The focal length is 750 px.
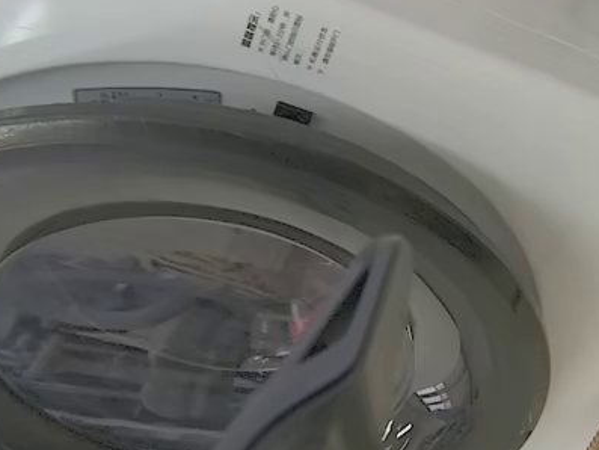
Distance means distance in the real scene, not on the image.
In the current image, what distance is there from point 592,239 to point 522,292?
7.3 centimetres

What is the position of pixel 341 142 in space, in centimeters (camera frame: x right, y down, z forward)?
(2.3, -4.4, 42.2)

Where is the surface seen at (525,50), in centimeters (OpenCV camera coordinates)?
(12.8, -10.0, 41.2)

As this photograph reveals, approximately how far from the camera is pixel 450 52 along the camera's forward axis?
40.2 centimetres

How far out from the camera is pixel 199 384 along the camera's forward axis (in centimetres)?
65.3

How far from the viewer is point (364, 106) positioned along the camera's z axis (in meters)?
0.437

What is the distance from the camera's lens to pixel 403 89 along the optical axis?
42.4 centimetres

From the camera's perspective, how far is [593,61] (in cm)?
42.7

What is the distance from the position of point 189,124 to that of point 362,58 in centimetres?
9.6

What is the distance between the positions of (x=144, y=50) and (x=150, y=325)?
0.763ft

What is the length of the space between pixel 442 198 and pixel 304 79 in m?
0.104

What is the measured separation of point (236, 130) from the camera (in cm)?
41.4

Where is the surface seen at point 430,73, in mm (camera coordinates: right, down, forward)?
(71, -84, 414)

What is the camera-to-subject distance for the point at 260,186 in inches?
17.00

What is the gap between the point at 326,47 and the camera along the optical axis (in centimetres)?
41.4

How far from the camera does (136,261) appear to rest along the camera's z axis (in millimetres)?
534
